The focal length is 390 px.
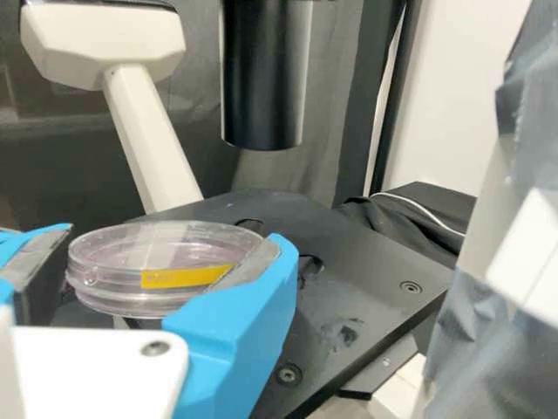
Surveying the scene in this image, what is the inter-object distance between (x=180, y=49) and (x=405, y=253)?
0.27 metres

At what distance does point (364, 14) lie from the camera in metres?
0.81

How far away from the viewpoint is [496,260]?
0.281ft

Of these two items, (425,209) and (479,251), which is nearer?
(479,251)

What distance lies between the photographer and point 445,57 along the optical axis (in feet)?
2.47

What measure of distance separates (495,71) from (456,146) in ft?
0.49

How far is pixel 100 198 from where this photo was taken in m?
0.67

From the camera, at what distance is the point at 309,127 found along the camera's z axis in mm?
900

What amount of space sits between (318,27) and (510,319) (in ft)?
2.61

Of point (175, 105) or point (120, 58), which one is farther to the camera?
point (175, 105)

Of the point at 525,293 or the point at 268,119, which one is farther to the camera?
the point at 268,119

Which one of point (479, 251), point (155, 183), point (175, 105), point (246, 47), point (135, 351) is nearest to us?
point (135, 351)

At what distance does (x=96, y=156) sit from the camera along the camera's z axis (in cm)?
64.4

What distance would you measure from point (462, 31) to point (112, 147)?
65.1 cm

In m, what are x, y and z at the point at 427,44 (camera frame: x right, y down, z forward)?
(0.290, -0.321, 0.771)

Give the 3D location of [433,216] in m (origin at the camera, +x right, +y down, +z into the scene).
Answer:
(0.269, 0.014, 0.686)

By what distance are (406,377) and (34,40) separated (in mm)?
339

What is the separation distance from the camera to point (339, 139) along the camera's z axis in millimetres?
945

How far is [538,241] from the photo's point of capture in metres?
0.08

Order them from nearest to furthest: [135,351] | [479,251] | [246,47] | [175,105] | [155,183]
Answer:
[135,351], [479,251], [246,47], [155,183], [175,105]

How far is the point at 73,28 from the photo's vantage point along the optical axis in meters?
0.30

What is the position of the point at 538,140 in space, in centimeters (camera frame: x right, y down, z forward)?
(5.6, -1.5, 8.5)

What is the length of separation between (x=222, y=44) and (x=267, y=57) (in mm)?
24
